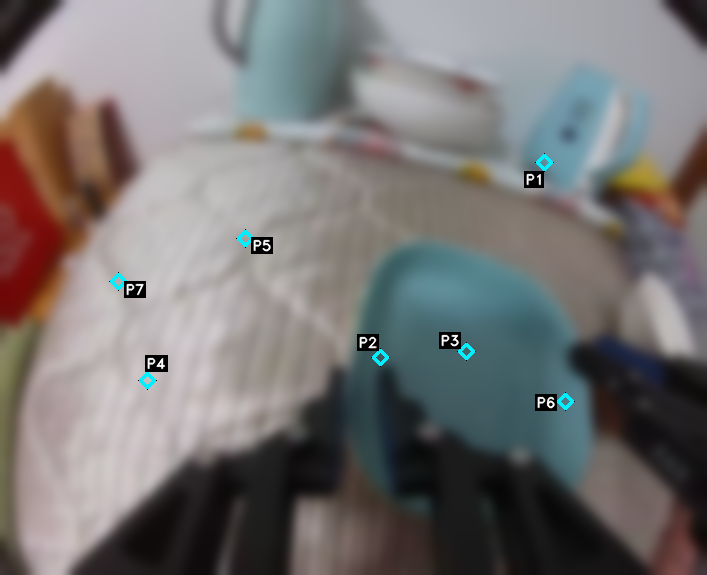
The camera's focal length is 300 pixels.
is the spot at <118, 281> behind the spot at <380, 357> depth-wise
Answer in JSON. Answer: {"estimate": true}
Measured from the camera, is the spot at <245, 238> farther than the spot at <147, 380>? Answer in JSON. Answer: {"estimate": true}
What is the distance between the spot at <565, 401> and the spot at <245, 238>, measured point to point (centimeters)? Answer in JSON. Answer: {"estimate_cm": 24.1}
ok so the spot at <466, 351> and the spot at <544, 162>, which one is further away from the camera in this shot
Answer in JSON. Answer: {"estimate": "spot at <544, 162>"}
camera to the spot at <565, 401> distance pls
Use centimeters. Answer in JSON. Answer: {"estimate_cm": 12.8}
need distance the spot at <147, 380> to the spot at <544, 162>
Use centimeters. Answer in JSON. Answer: {"estimate_cm": 49.8}
